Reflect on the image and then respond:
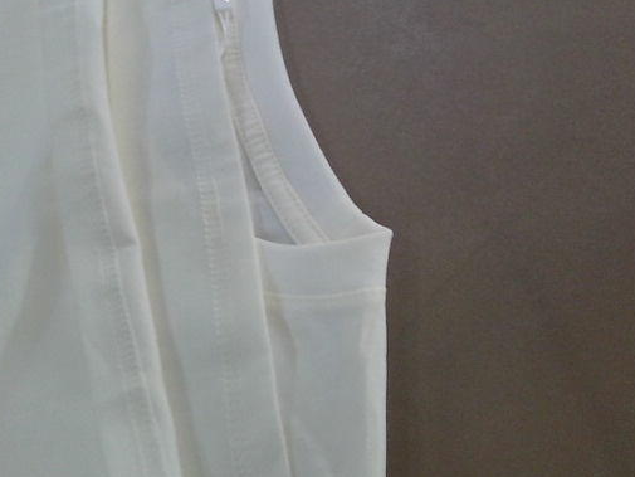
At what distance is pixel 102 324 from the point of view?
8.74 inches

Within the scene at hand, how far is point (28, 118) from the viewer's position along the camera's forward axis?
249mm

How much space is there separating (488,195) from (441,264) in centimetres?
3.4

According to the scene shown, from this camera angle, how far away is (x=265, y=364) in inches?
8.37

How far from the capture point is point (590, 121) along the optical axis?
0.770ft

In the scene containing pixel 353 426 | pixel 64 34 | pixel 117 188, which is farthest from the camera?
pixel 64 34

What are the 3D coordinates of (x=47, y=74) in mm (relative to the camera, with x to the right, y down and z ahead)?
(-122, -74, 255)

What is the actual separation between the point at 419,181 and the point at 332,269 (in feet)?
0.164

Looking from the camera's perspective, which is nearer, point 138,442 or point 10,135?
point 138,442

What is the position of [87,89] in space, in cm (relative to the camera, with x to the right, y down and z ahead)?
(-10.2, -6.6, 25.1)

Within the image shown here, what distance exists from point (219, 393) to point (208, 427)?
0.040ft

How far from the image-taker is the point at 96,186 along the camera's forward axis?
0.782 ft

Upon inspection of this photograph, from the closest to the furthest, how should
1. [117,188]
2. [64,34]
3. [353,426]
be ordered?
[353,426], [117,188], [64,34]

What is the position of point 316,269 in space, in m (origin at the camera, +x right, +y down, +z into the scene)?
(-0.001, 0.012, 0.221)

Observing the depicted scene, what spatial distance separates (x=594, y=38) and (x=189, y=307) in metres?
0.199

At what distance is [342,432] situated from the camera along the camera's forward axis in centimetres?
20.4

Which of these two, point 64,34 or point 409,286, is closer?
point 409,286

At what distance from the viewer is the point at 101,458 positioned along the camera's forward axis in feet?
0.683

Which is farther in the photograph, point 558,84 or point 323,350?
point 558,84

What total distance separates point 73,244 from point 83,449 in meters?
0.078

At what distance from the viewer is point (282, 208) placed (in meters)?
0.230

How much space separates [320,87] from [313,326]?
0.102m

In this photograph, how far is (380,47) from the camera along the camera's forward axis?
9.84 inches
